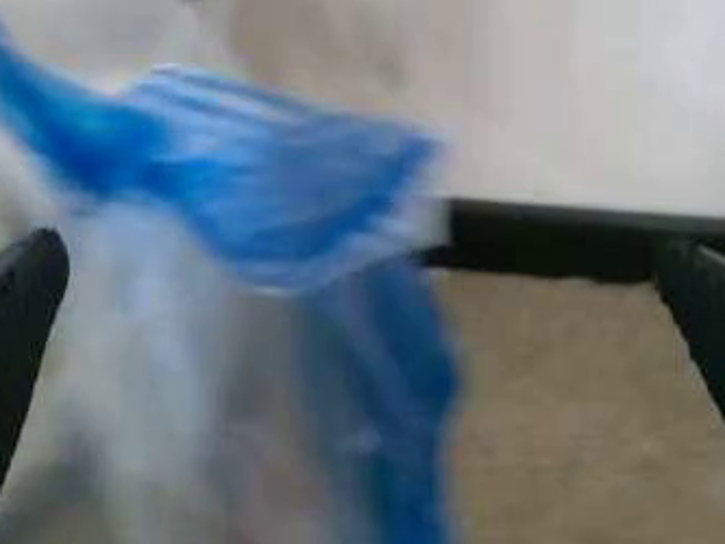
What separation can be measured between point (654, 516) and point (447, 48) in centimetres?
25.2

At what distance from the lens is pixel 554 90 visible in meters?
0.48

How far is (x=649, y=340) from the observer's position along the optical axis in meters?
0.52

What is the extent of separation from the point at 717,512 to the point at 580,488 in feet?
0.25

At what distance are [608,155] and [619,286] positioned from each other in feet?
0.28

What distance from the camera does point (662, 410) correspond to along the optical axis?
49.2 cm

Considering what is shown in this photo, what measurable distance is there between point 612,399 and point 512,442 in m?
0.07

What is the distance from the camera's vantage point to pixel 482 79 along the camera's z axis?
0.48 metres

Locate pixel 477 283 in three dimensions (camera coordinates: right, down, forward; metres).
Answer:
(0.086, 0.007, 0.558)

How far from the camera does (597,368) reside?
1.679ft

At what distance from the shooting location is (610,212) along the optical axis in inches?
20.55

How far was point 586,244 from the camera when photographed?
21.08 inches

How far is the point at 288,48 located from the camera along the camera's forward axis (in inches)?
18.00

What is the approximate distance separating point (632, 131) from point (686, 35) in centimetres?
5.8

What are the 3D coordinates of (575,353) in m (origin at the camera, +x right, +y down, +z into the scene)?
(0.147, 0.043, 0.519)

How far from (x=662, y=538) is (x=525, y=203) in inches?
7.41

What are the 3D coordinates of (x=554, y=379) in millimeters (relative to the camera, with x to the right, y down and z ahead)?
(130, 56, 509)

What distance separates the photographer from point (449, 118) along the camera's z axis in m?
0.50
